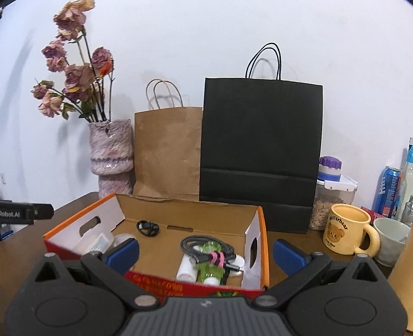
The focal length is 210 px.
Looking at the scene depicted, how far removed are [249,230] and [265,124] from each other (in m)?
0.22

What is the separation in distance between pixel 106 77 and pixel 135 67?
0.12m

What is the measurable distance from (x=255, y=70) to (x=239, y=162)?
0.847 feet

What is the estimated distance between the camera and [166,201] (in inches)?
16.84

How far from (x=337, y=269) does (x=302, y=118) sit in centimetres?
36.7

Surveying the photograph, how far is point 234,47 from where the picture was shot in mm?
485

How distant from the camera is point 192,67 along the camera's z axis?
525 mm

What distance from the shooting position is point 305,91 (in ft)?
1.20

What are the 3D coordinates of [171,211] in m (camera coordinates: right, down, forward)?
(-0.075, 0.092, 0.432)

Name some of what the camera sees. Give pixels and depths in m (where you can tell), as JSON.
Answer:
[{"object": "green bottle", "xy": [210, 268], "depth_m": 0.266}, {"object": "white tube", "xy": [187, 268], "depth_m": 0.268}, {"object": "white cup", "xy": [389, 240]}]

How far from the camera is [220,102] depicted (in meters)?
0.42

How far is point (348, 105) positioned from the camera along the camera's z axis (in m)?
0.44

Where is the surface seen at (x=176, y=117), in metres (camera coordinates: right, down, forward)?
(-0.073, -0.127, 0.506)

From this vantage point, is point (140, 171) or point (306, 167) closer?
point (306, 167)

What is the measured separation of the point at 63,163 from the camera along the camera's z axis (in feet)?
2.39

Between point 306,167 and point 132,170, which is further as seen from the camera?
point 132,170

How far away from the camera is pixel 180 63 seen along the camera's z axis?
1.739ft

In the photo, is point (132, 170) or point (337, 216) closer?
point (337, 216)
